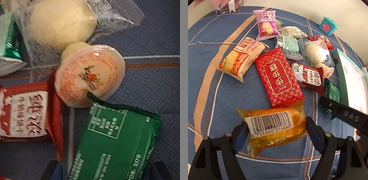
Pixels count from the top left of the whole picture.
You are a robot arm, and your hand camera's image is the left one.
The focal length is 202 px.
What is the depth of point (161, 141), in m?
0.13
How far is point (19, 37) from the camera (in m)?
0.16
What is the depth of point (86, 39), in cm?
14.9
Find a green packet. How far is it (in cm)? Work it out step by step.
Location: (111, 163)
Opposite edges: (76, 153), (143, 173)
Apparent span = √((143 - 76)² + (173 - 153)²) = 70 px
Physical span ≈ 4.0 cm
Distance = focal length · physical span / apparent span = 202 · 4.0 / 70 = 11.5 cm
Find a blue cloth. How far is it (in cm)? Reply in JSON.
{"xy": [153, 65], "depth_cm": 14.2}
